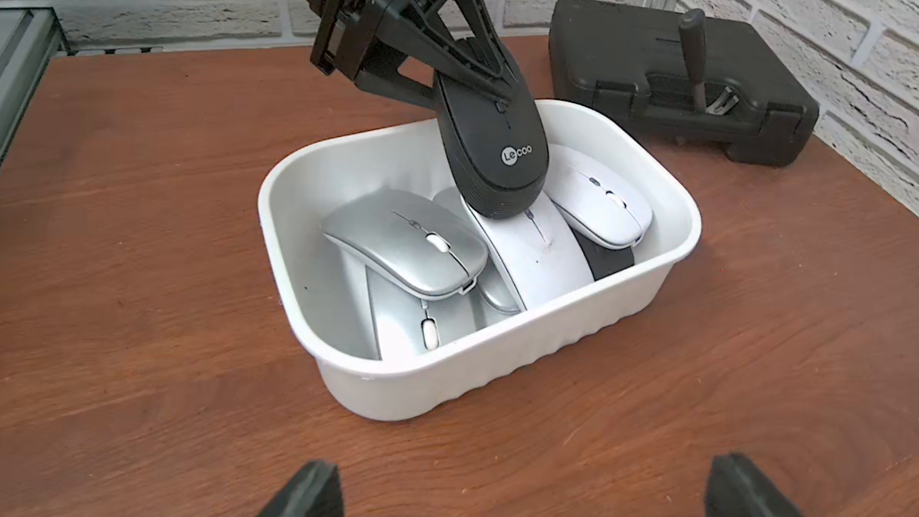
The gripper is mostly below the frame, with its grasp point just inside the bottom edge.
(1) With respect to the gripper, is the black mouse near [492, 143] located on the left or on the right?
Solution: Left
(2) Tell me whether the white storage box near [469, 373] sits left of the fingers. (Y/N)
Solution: Y
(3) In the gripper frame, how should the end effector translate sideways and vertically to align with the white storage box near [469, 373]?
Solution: 3.1 cm left / 10.2 cm down
